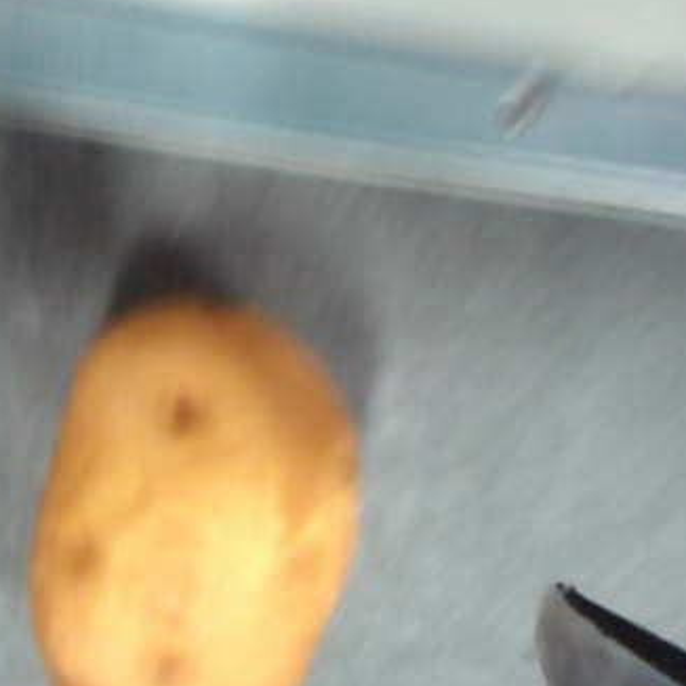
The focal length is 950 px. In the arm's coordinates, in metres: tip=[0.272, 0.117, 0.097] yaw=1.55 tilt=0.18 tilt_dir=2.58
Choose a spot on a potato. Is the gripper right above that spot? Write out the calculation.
Potato: at (194, 527)
Where the gripper would land: (211, 532)
Gap right in the picture ≈ -0.003 m
Gap up in the picture ≈ 0.001 m
Picture right, in the arm's axes = (cos(yaw), sin(yaw)) = (cos(1.55), sin(1.55)) = (0.021, 1.000)
Picture up, in the arm's axes = (-sin(yaw), cos(yaw)) = (-1.000, 0.021)
Move = gap right * picture right + gap up * picture up = -0.003 * (0.021, 1.000) + 0.001 * (-1.000, 0.021) = (-0.001, -0.003) m
Goal = tip + move = (0.272, 0.117) + (-0.001, -0.003) = (0.271, 0.114) m
Length of the move = sqrt((-0.001)^2 + (-0.003)^2) = 0.003 m
Lined up (within 0.02 m)? 0.003 < 0.02, so yes
